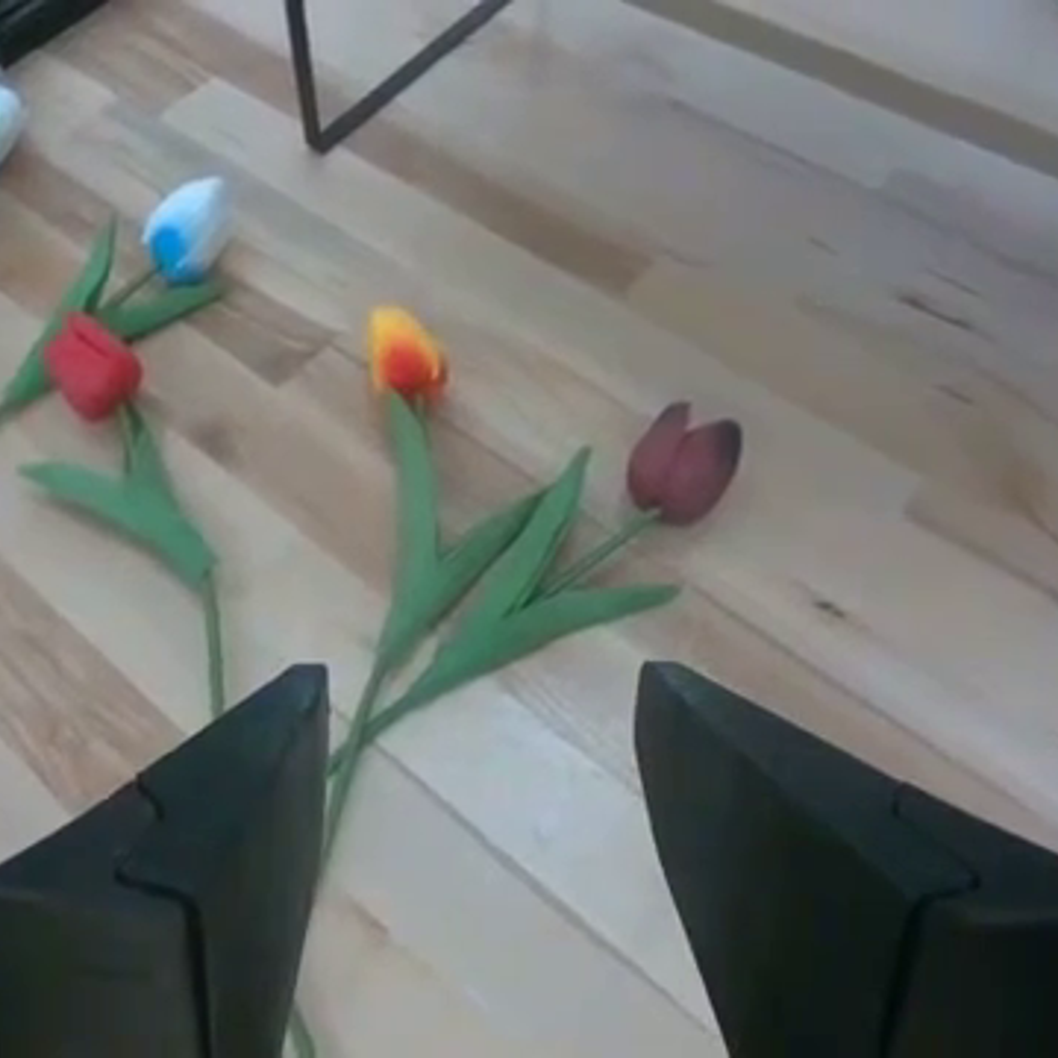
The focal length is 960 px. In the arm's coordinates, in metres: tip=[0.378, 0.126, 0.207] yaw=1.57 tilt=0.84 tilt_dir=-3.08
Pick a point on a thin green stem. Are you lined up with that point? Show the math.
Thin green stem: pixel (642, 518)
Where the gripper would land if lowered vertically: (481, 914)
Gap right in the image ≈ 0.068 m
Gap up in the image ≈ 0.145 m
Image right, in the arm's axes = (cos(yaw), sin(yaw)) = (cos(1.57), sin(1.57)) = (0.001, 1.000)
Image up, in the arm's axes = (-sin(yaw), cos(yaw)) = (-1.000, 0.001)
Move = gap right × image right + gap up × image up = 0.068 × (0.001, 1.000) + 0.145 × (-1.000, 0.001) = (-0.145, 0.068) m
Goal = tip + move = (0.378, 0.126) + (-0.145, 0.068) = (0.233, 0.194) m
Distance to move = √((-0.145)² + 0.068²) = 0.160 m
Lined up (within 0.02 m)? 0.160 ≥ 0.02, so no
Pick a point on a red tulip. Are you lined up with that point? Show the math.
Red tulip: pixel (680, 468)
Where the gripper would land if lowered vertically: (481, 914)
Gap right in the image ≈ 0.078 m
Gap up in the image ≈ 0.149 m
Image right, in the arm's axes = (cos(yaw), sin(yaw)) = (cos(1.57), sin(1.57)) = (0.001, 1.000)
Image up, in the arm's axes = (-sin(yaw), cos(yaw)) = (-1.000, 0.001)
Move = gap right × image right + gap up × image up = 0.078 × (0.001, 1.000) + 0.149 × (-1.000, 0.001) = (-0.149, 0.078) m
Goal = tip + move = (0.378, 0.126) + (-0.149, 0.078) = (0.229, 0.204) m
Distance to move = √((-0.149)² + 0.078²) = 0.168 m
Lined up (within 0.02 m)? 0.168 ≥ 0.02, so no
